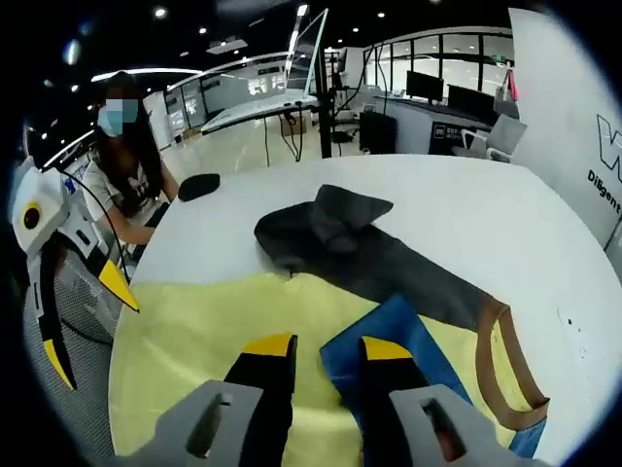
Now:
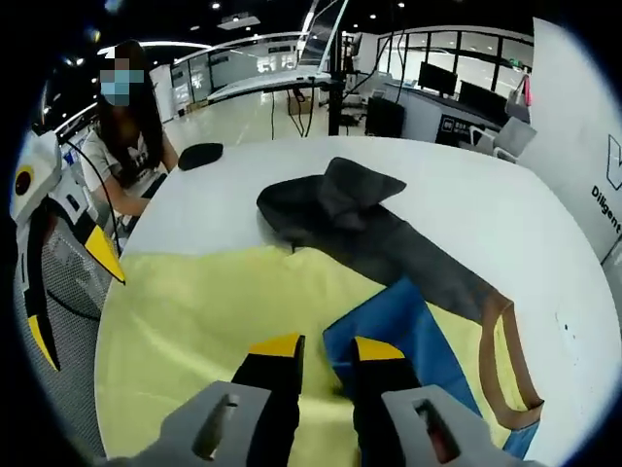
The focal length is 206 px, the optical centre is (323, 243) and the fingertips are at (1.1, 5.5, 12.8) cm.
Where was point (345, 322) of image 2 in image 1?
[341, 340]
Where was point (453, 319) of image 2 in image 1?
[447, 330]
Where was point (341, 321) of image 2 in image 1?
[337, 338]
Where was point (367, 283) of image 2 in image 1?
[361, 302]
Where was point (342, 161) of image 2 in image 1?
[330, 188]
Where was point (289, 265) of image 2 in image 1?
[286, 290]
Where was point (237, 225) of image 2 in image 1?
[237, 254]
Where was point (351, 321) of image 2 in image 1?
[347, 338]
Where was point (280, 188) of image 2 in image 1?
[275, 217]
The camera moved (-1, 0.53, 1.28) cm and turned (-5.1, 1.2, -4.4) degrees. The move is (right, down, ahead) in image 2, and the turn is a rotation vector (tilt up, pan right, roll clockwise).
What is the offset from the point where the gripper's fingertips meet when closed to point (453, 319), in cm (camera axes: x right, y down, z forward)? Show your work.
Same point in image 1: (447, 330)
Lens distortion: too large to triangulate
Estimated depth ≈ 13.6 cm
Right of the camera ≈ 10.7 cm
Down from the camera ≈ 6.2 cm
From the fingertips = (right, down, depth) − fingertips = (10.7, 6.2, 13.6) − (1.1, 5.5, 12.8) = (9.6, 0.7, 0.8) cm
Between the fingers? no
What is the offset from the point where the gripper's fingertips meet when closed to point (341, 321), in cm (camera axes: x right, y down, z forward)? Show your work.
Same point in image 1: (337, 338)
Lens distortion: small
Without the rotation = (337, 338) rotated by (5.1, -1.2, 4.4) degrees = (326, 317)
Shift in x = 326 − 341 = -15 px
Pixels from centre = 326 − 323 = 3 px
Depth = (focal length × move right − pixels from centre × move ahead) ÷ shift = (206 × (-1) − 3 × 1.28) ÷ (-15) = (-206 − 3.84) ÷ (-15) = -209.84 ÷ (-15) = 14.0 cm
Right of the camera ≈ 1.3 cm
Down from the camera ≈ 5.6 cm
From the fingertips = (right, down, depth) − fingertips = (1.3, 5.6, 14.0) − (1.1, 5.5, 12.8) = (0.2, 0.1, 1.2) cm
Between the fingers? maybe
